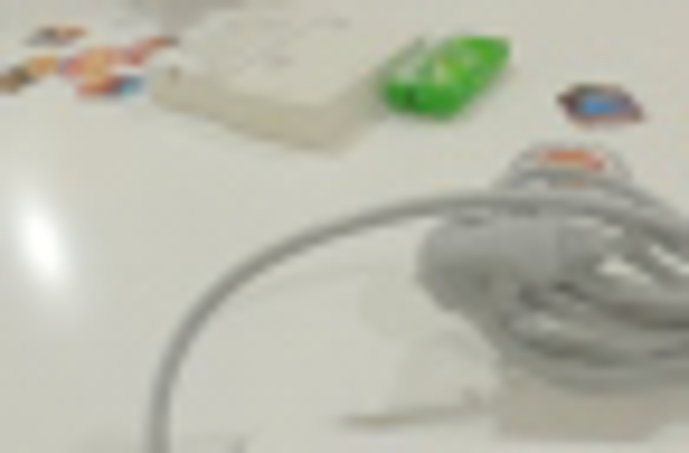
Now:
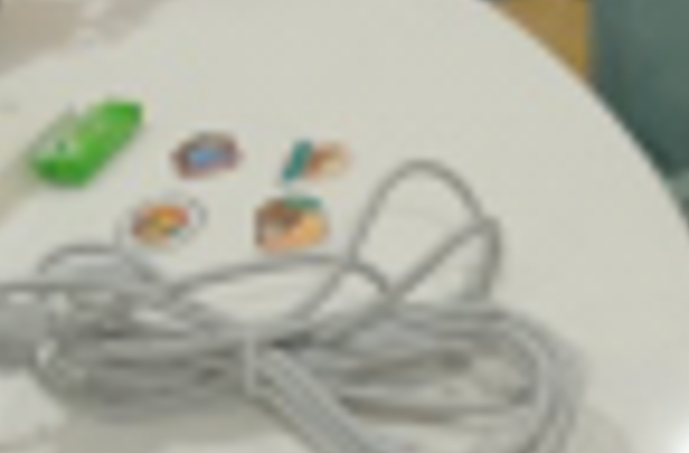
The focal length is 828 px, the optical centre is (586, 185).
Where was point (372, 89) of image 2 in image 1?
out of view
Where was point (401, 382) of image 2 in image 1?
out of view
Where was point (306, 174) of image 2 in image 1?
out of view
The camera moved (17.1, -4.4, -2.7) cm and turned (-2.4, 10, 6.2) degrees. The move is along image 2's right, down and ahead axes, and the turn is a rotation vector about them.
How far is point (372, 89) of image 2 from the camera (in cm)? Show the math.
Match in image 1: out of view, so can't triangulate
Depth ≈ 60.5 cm
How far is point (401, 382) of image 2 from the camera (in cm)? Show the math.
Match in image 1: out of view, so can't triangulate
Depth ≈ 35.9 cm
